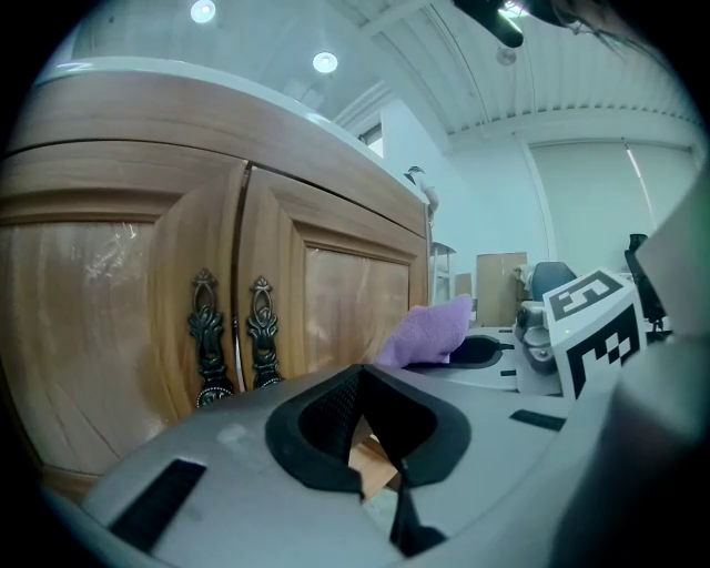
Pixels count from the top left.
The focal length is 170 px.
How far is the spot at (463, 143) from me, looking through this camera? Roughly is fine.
1.77 m.
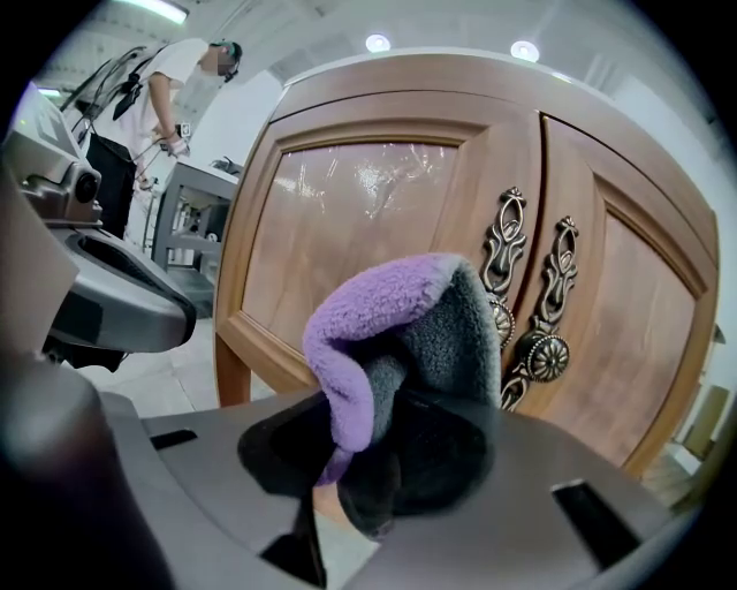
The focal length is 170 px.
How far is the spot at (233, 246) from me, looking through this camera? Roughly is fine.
0.16 m.
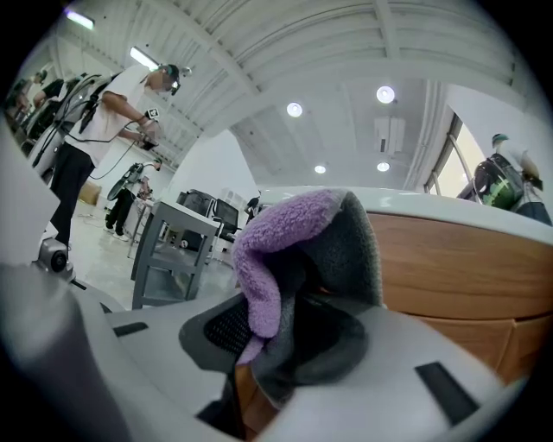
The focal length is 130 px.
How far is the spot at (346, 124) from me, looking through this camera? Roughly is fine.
3.32 m.
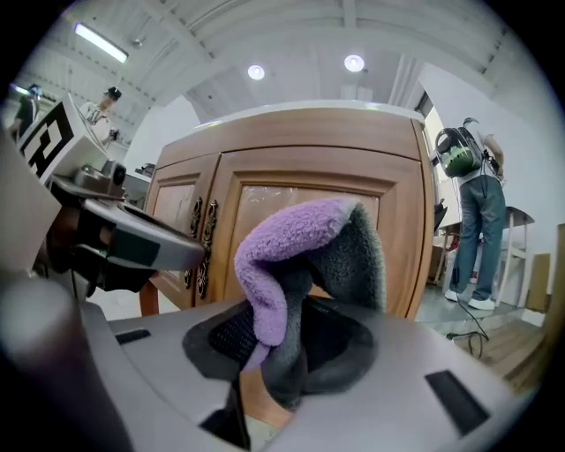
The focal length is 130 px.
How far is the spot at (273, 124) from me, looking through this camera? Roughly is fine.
0.16 m.
